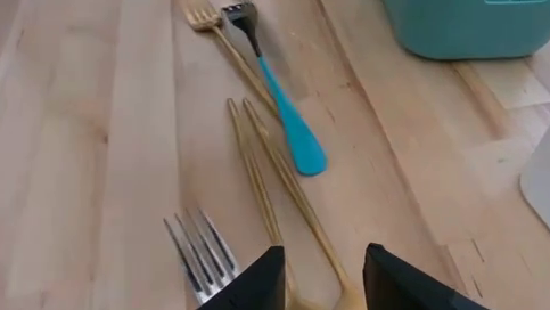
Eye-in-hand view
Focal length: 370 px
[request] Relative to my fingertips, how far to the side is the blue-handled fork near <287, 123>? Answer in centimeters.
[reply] left by 1.5 centimeters
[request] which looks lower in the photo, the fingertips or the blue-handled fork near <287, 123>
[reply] the fingertips
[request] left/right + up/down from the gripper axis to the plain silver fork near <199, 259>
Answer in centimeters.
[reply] left by 6.2 centimeters and down by 4.7 centimeters
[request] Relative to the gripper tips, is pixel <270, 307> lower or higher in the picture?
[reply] lower
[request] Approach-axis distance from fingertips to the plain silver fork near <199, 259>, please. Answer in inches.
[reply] ~3.1 inches
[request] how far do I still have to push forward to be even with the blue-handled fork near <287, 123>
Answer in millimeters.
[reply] ~155 millimeters
